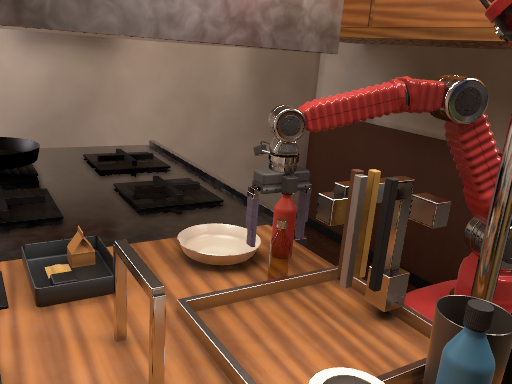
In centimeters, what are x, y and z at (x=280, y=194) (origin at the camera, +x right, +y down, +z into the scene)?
(21.1, 2.2, 412.7)

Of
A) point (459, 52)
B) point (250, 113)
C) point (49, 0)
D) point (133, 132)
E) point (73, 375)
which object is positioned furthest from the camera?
point (250, 113)

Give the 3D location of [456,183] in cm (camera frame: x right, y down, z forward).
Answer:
(121.9, -5.2, 291.4)

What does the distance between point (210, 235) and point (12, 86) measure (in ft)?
6.994

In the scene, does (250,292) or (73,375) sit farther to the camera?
(250,292)

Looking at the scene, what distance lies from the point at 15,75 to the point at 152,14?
2.096 m

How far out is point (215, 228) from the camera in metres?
1.361

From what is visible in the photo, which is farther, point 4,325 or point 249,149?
point 249,149

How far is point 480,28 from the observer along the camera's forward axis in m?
1.930

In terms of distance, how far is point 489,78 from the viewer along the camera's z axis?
8.874ft

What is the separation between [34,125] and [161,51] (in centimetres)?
95.2

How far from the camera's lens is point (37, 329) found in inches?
35.30

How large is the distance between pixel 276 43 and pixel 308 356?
0.842 m

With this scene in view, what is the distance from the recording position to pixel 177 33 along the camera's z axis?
1.176 metres

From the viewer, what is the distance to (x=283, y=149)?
1.053 meters

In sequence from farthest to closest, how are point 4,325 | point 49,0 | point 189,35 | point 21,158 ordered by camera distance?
1. point 21,158
2. point 189,35
3. point 49,0
4. point 4,325

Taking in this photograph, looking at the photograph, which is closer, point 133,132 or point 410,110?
point 410,110

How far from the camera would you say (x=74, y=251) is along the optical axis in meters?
1.129

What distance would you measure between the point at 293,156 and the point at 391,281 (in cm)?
33.9

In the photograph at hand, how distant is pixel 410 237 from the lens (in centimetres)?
325.4

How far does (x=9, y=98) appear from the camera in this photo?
2.859 metres

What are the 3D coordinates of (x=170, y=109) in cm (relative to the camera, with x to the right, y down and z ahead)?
(-60.6, -58.5, 339.9)

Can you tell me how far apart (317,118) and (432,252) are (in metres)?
2.363
